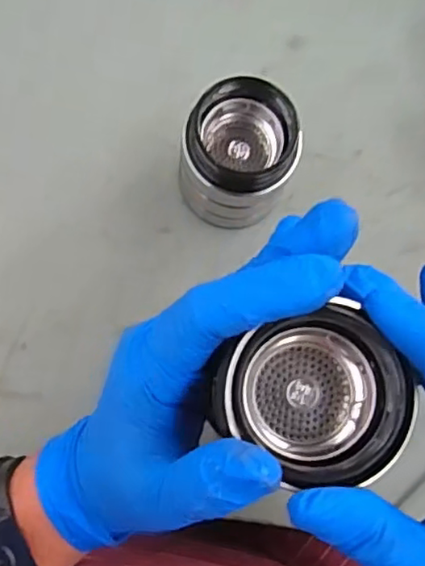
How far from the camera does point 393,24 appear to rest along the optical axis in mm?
433

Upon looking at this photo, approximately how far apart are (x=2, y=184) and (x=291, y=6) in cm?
22.2

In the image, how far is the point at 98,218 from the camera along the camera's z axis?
1.276 feet

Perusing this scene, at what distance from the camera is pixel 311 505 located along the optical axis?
18.3 cm

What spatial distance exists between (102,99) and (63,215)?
0.08 meters

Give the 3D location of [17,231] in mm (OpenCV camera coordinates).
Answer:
(-120, -30, 379)

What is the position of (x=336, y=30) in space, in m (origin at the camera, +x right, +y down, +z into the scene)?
(0.081, -0.164, 0.428)

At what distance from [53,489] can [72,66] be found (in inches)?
10.52

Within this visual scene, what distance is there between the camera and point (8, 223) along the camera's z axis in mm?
380

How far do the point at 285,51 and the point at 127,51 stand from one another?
0.10 metres

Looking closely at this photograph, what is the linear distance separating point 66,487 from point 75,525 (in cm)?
1.6

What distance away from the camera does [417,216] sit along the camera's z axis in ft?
1.34

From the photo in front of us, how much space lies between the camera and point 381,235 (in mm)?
400

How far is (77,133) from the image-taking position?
39.3 centimetres

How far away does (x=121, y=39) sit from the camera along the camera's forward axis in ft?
1.34

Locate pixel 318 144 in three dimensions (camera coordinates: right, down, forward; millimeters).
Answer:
(68, -88, 414)

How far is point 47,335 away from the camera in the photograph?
372 millimetres
